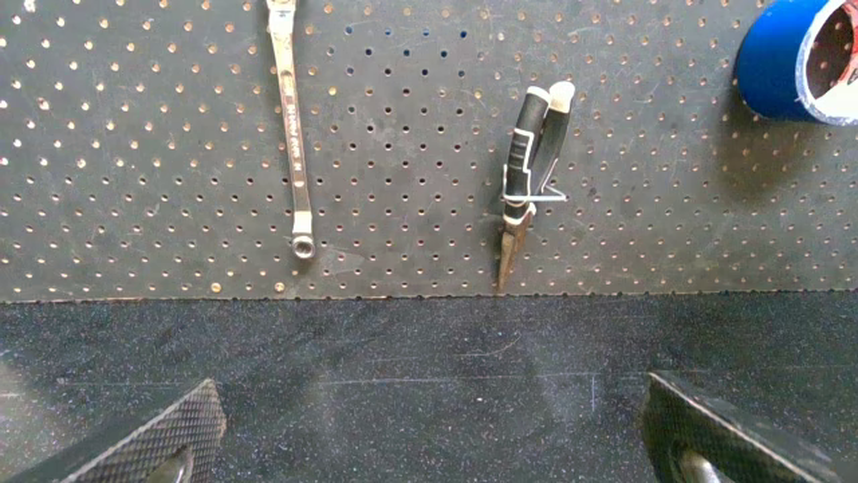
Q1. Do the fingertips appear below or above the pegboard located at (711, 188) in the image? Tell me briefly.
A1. In the image, the fingertips are below the pegboard located at (711, 188).

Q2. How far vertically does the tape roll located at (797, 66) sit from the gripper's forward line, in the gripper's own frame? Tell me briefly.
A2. About 5.2 cm up.

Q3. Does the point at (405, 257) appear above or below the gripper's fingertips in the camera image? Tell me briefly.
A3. The point at (405, 257) appears above the gripper's fingertips in the camera image.

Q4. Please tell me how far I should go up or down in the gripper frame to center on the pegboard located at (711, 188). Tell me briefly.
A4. Move 4.4 cm down.

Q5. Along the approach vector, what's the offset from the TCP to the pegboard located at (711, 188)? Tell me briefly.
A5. The pegboard located at (711, 188) is 28.1 cm ahead.

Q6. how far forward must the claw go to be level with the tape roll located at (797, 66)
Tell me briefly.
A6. Still 24.3 cm.

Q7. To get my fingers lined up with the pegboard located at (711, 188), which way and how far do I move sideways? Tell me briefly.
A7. 22.1 cm to the right, roughly.

